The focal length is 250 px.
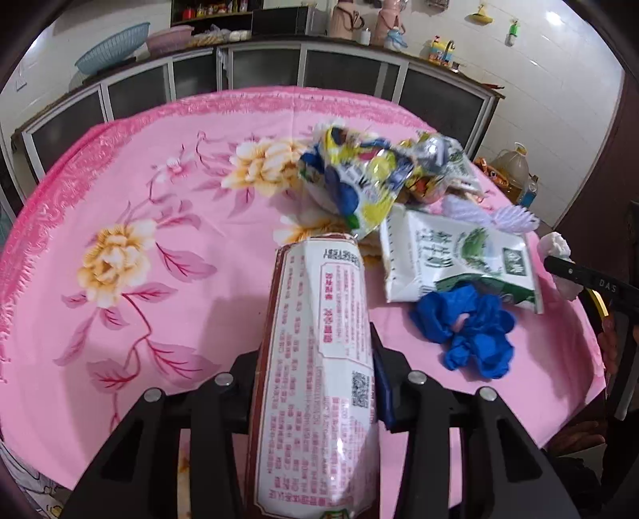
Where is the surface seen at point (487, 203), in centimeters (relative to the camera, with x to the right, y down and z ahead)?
(25.6, -10.4, 30.2)

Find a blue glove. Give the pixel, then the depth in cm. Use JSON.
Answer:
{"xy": [467, 331], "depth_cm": 14.0}

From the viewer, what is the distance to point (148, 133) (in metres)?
0.314

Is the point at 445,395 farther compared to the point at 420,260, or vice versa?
the point at 420,260

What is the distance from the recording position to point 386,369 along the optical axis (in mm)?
84

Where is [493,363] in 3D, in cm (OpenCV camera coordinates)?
(11.7, 6.1, 12.6)

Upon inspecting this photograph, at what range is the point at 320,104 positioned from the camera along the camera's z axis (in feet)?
1.501

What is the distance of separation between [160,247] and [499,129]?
6.779 ft

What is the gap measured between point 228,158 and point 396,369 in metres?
0.297

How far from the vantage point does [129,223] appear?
0.611 feet

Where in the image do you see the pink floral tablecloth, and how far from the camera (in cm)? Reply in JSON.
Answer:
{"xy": [140, 248], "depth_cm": 17.1}

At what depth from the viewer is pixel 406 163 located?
18.6 cm

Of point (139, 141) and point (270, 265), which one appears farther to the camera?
point (139, 141)

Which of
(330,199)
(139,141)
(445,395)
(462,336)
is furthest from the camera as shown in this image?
(139,141)

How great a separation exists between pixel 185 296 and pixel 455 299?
186 mm

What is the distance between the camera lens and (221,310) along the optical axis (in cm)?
15.3

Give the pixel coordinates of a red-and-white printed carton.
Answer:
(320, 359)

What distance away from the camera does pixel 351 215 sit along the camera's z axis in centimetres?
17.3

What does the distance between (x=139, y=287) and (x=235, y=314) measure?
8.3cm

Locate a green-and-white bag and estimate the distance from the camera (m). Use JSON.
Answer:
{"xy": [459, 260], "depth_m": 0.174}

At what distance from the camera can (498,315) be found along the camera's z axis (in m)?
0.136

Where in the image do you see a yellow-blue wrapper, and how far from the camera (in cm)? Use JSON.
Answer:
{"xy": [360, 180], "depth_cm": 16.8}
